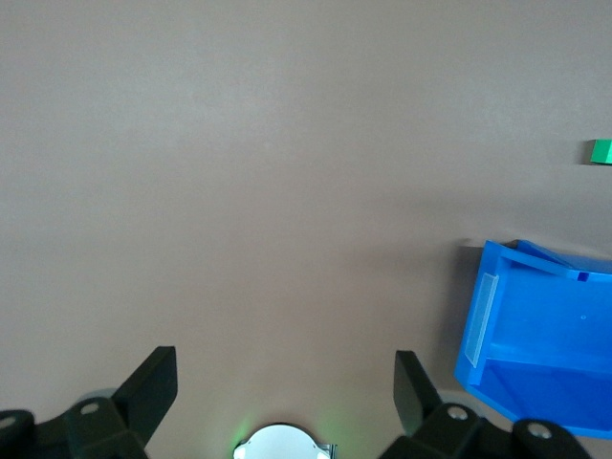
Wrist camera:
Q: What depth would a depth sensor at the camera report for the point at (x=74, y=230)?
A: About 638 mm.
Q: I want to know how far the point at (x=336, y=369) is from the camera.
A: About 669 mm.
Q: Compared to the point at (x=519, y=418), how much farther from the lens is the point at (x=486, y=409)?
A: About 154 mm.
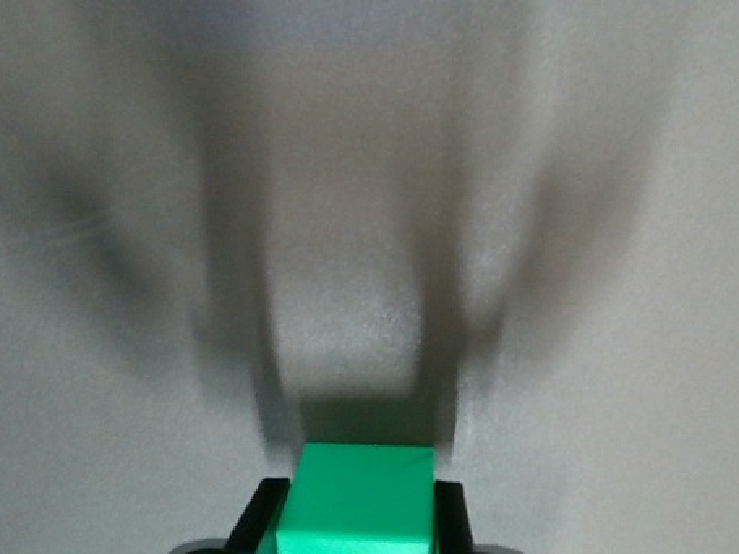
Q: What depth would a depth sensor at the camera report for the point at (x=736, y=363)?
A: About 147 mm.
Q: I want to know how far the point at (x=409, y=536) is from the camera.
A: About 126 mm.
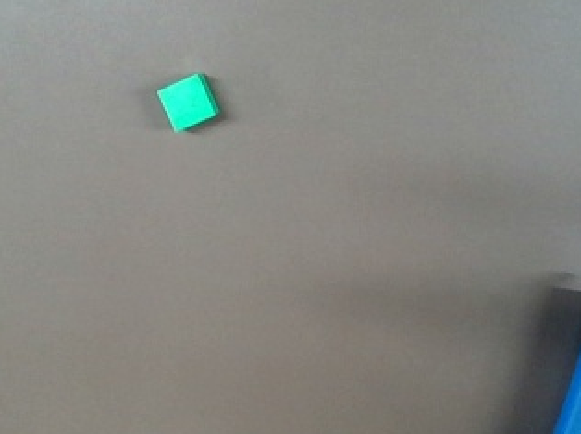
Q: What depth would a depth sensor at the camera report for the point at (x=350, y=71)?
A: About 575 mm.
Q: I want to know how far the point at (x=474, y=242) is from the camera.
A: About 602 mm.
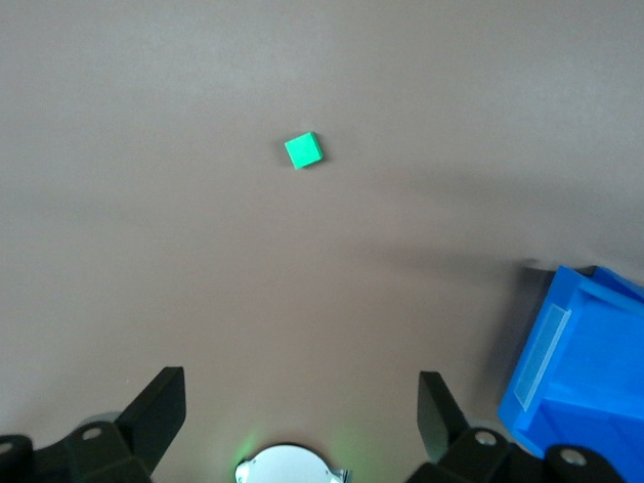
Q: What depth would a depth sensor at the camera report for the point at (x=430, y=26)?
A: About 457 mm.
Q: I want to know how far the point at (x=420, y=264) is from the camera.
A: About 545 mm.
